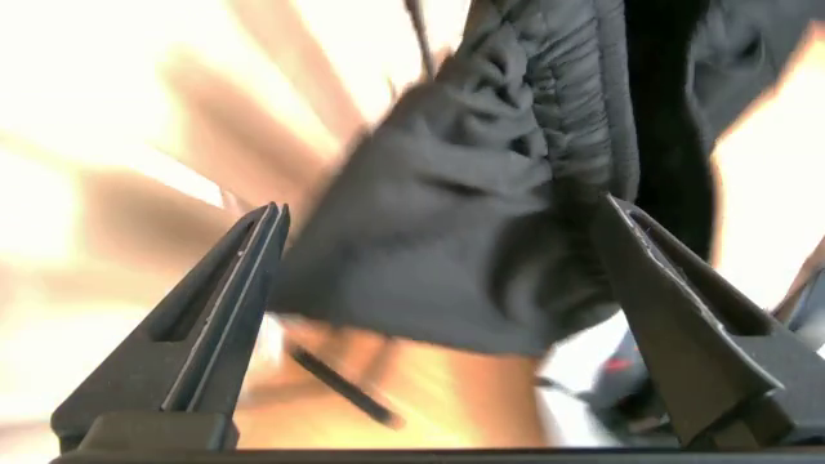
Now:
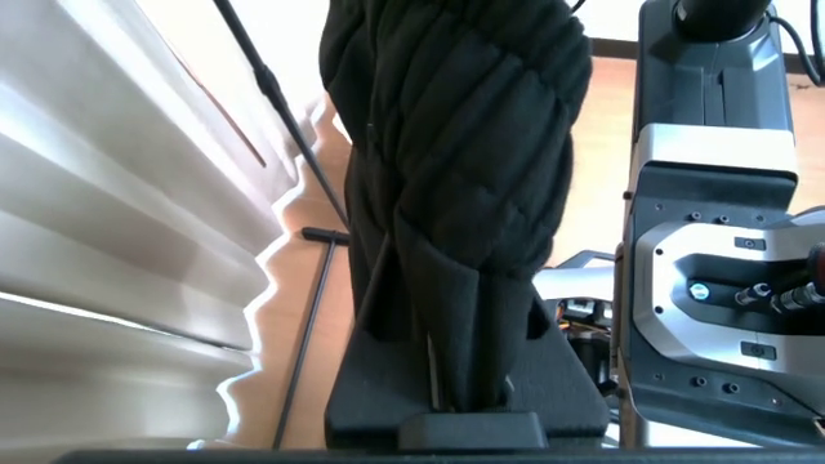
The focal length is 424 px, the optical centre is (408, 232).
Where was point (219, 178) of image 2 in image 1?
[344, 92]
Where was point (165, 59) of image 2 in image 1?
out of view
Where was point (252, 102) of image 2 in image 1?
[393, 17]
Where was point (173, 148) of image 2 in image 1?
[306, 54]
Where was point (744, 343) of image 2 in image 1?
out of view
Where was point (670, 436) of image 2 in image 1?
out of view
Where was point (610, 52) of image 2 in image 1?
out of view
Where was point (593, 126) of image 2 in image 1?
[786, 120]
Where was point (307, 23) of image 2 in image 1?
out of view
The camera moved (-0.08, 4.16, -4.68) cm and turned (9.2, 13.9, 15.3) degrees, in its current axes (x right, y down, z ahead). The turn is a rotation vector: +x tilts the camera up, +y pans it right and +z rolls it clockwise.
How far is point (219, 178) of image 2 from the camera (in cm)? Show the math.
Same point in image 1: (344, 92)
Lens distortion: small
Without the rotation = (344, 92) rotated by (-9.2, -13.9, -15.3) degrees = (210, 192)
Parallax in y = 192 - 178 = 14 px
Pixels from centre = 192 - 232 = -40 px
Depth = (focal length * move down - pixels from centre * move ahead) / parallax = (424 * 4.16 - (-40) * (-4.68)) / 14 = (1763.84 - 187.2) / 14 = 1576.64 / 14 = 112.6 cm
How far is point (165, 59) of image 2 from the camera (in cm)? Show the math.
Same point in image 1: out of view, so can't triangulate
Estimated depth: about 91.7 cm
